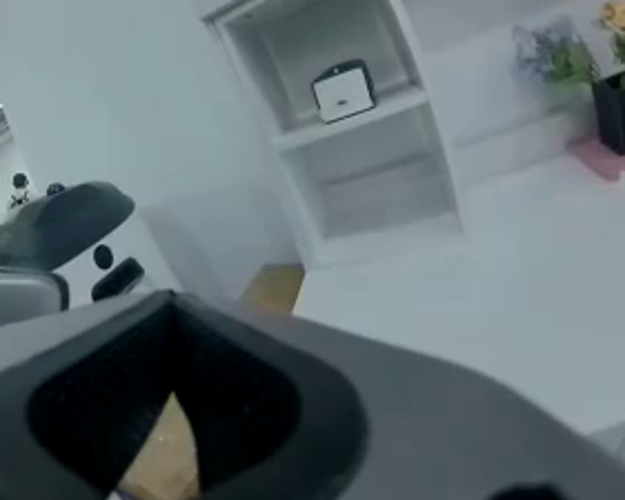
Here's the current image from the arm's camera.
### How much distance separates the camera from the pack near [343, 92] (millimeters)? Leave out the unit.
517

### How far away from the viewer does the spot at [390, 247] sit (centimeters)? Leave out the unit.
65.9

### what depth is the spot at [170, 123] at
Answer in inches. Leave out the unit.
32.8

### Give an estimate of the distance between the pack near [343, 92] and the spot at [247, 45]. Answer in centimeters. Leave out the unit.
21.2

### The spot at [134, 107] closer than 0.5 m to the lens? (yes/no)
no

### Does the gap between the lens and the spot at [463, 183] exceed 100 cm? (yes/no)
no

